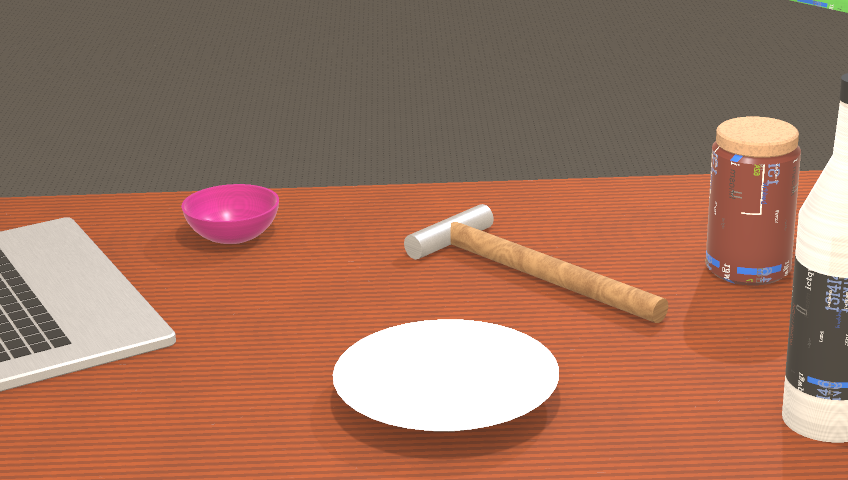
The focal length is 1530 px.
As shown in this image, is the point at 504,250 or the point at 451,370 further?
the point at 504,250

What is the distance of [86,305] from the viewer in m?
1.491

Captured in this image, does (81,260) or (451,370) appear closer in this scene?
(451,370)

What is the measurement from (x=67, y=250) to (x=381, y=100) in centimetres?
275.1

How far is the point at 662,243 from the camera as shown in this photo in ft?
5.311

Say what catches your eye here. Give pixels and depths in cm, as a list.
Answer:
- hammer (531, 262): 153.8 cm
- plate (446, 375): 136.4 cm

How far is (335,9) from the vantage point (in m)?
5.190

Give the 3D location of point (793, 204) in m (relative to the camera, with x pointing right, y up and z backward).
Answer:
(0.363, 0.035, -1.498)

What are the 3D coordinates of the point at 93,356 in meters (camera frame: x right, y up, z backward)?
(-0.303, -0.107, -1.398)

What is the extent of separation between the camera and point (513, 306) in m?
1.493

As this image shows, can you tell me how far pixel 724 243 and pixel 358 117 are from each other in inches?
108.16

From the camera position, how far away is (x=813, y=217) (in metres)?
1.195

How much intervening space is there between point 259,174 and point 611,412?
2.605 m

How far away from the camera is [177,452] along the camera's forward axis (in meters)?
1.265

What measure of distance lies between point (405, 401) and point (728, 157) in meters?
0.411

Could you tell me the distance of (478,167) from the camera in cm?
383.5

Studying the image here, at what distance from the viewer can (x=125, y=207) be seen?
174.4 centimetres

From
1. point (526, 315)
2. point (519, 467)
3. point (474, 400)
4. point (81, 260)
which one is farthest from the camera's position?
point (81, 260)
